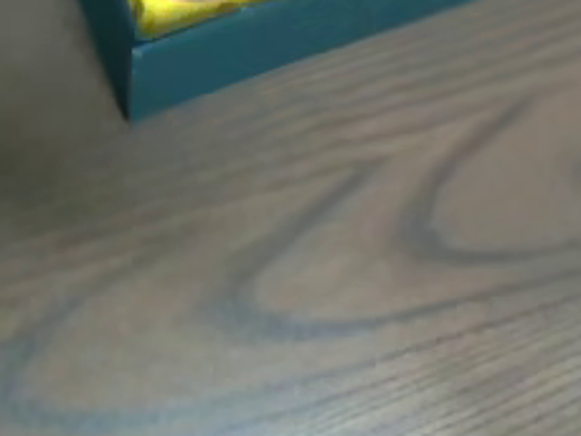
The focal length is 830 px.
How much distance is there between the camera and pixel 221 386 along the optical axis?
0.36 metres

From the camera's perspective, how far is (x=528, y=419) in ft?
1.28

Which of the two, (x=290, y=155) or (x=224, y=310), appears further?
(x=290, y=155)

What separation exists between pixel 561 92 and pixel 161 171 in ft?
0.65

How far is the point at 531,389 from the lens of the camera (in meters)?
0.39

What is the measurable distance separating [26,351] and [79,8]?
0.17 meters

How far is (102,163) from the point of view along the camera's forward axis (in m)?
0.38

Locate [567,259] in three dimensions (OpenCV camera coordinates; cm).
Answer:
(12.5, 2.0, 41.2)

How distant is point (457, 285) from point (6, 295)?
0.678ft

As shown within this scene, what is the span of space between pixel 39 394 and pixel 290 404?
11.1cm

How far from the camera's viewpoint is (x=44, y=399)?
346mm

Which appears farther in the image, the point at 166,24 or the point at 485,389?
the point at 485,389

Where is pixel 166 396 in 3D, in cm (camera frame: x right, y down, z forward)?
(-5.5, 7.9, 35.7)

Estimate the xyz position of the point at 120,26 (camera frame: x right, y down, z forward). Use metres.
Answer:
(-0.072, -0.080, 0.343)

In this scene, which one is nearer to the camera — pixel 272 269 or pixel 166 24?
pixel 166 24

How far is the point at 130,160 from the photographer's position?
38.1cm

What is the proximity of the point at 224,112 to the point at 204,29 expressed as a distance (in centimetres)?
8.0

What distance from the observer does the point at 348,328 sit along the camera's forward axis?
38.2cm

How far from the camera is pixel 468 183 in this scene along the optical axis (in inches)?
16.20

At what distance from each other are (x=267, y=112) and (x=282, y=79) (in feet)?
0.06

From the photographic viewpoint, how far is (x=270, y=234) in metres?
0.39
